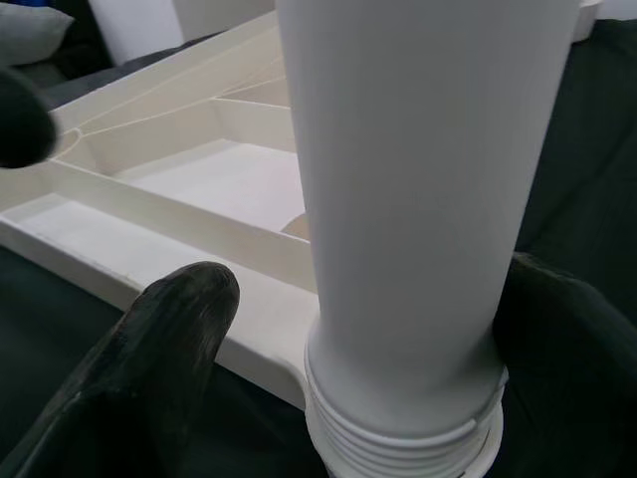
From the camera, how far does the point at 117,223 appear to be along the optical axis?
21.0cm

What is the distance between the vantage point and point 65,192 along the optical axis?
23.2 centimetres

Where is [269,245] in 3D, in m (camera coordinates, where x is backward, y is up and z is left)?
(-0.159, -0.005, 0.019)

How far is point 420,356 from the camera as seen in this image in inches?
2.77

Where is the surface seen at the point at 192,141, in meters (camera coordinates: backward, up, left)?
(-0.291, 0.064, 0.091)

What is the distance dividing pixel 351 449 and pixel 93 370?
0.053 metres

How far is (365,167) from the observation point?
0.053 meters

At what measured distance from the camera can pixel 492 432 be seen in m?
0.088

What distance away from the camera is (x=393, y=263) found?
6.0 cm

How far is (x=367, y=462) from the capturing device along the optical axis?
0.265 feet

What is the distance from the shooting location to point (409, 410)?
0.075 meters

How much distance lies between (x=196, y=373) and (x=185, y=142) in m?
0.247

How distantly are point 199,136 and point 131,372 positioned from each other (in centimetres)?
25.9

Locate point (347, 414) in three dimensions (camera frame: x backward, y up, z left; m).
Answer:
(-0.081, -0.037, -0.006)

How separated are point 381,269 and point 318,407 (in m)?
0.044

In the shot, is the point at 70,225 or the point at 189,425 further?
the point at 70,225

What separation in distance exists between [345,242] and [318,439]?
0.056 metres

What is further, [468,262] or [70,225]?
[70,225]

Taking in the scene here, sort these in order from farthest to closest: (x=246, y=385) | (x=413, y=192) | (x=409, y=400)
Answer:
(x=246, y=385), (x=409, y=400), (x=413, y=192)

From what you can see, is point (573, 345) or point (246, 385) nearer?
point (573, 345)

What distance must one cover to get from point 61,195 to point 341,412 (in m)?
0.225

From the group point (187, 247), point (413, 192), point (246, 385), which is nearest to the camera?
point (413, 192)

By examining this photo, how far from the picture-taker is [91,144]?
260mm
